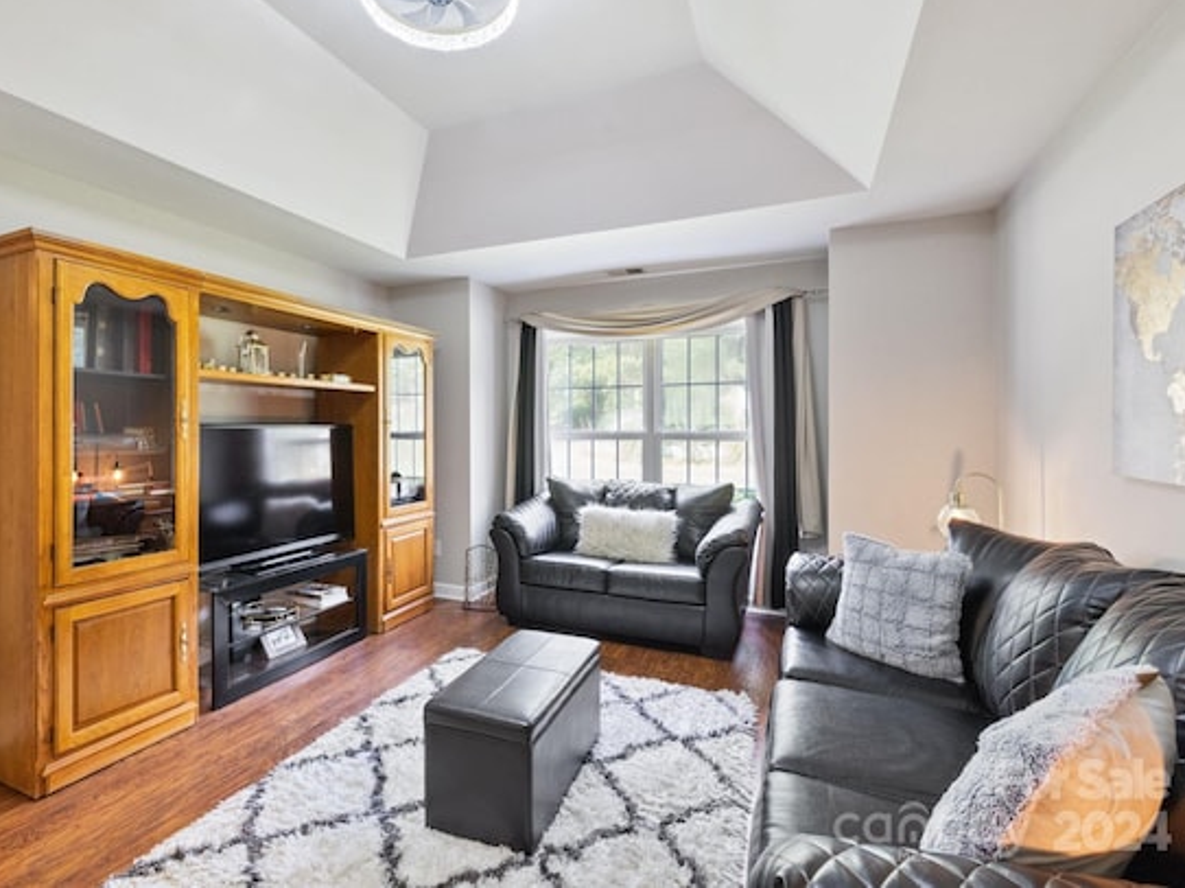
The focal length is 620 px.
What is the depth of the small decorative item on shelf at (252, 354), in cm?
343.8
